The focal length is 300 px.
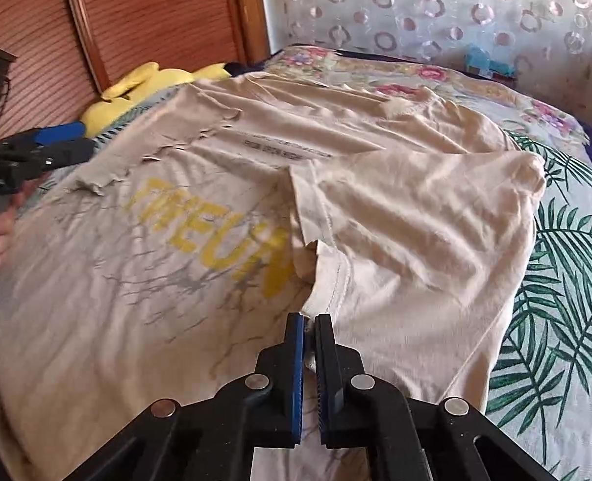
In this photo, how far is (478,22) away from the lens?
3.914 ft

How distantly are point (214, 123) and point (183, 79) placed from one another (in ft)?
2.163

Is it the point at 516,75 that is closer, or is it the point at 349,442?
the point at 349,442

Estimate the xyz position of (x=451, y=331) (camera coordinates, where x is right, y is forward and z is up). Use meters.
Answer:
(0.065, 0.112, -0.038)

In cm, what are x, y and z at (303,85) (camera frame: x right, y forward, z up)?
(0.6, 26.3, 14.8)

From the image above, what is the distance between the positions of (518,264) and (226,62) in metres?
1.367

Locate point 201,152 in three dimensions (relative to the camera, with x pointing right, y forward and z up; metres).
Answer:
(-0.072, 0.215, 0.066)

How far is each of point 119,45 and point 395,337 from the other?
3.540 ft

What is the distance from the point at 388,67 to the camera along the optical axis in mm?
1079

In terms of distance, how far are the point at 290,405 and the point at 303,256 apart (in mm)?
83

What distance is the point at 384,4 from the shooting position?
142.0 centimetres

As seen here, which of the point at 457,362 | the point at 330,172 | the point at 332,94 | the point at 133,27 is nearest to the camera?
the point at 457,362

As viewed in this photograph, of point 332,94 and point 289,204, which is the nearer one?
point 289,204

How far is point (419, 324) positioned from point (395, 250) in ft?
0.141

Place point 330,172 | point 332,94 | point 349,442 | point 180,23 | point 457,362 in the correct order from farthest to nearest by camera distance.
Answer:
point 180,23, point 332,94, point 330,172, point 457,362, point 349,442

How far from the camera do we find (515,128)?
72.5cm

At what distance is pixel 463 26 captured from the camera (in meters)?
1.265

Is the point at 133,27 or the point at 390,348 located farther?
the point at 133,27

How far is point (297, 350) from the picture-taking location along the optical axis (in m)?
0.086

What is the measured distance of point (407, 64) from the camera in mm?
1091

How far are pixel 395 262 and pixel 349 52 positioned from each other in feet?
4.751

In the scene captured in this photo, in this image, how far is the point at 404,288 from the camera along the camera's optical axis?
0.446 ft

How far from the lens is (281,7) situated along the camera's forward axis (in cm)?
175.0
